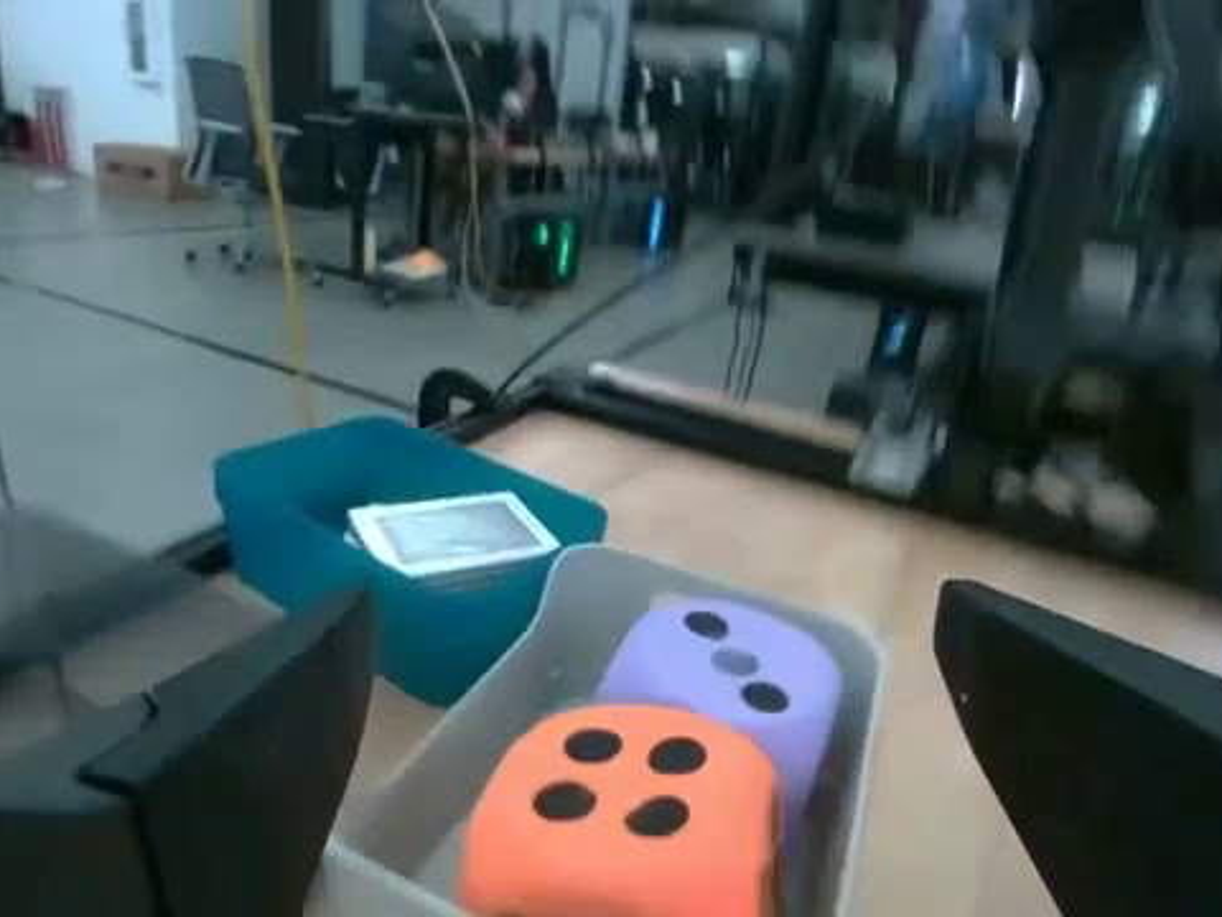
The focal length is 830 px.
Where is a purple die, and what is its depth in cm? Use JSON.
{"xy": [716, 661], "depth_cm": 29.9}
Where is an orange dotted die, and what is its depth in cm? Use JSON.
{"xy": [622, 829], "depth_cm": 21.6}
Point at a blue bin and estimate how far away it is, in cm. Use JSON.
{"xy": [281, 523], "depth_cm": 39.9}
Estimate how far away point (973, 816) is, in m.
0.36
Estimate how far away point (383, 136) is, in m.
4.63
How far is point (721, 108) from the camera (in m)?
4.93
